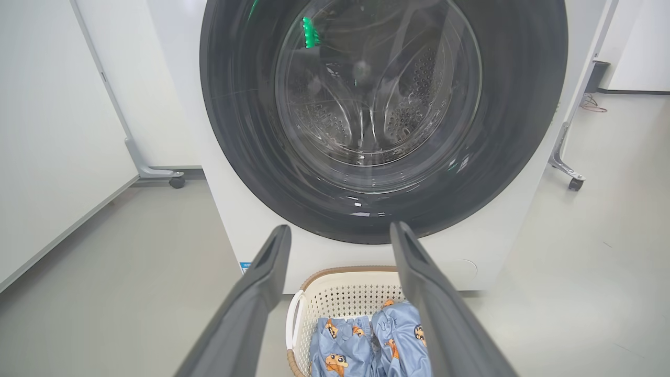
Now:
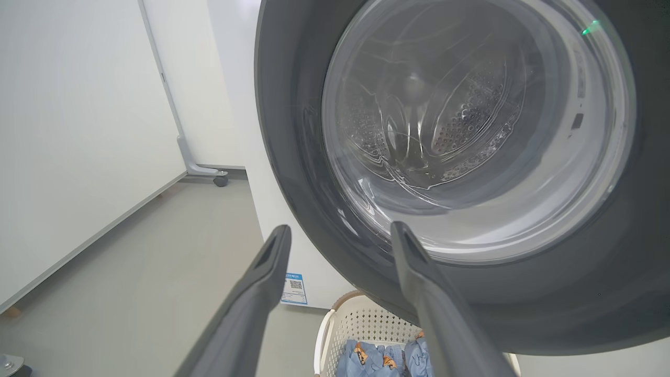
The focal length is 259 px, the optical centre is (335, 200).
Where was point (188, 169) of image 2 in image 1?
[140, 173]
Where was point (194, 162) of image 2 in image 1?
[146, 165]
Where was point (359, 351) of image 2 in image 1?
[330, 326]
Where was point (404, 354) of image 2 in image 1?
[372, 323]
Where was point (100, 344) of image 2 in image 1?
[63, 360]
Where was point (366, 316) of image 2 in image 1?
[334, 294]
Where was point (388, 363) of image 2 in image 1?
[357, 332]
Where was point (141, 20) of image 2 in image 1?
[74, 17]
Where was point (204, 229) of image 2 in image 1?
[164, 232]
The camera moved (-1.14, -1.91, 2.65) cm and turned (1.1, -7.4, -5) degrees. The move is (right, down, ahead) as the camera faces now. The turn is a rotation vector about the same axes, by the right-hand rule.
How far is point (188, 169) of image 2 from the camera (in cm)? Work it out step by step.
Match in image 1: (140, 173)
Lens distortion: small
Without the rotation = (140, 173) rotated by (-1.1, 7.4, 5) degrees = (191, 166)
Parallax in x = 191 - 188 = 3 px, too small to triangulate
Estimated depth ≈ 114.4 cm
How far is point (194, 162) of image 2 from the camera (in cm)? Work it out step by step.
Match in image 1: (146, 165)
Lens distortion: small
Without the rotation = (146, 165) rotated by (-1.1, 7.4, 5) degrees = (197, 159)
Parallax in x = 197 - 194 = 3 px, too small to triangulate
Estimated depth ≈ 114.4 cm
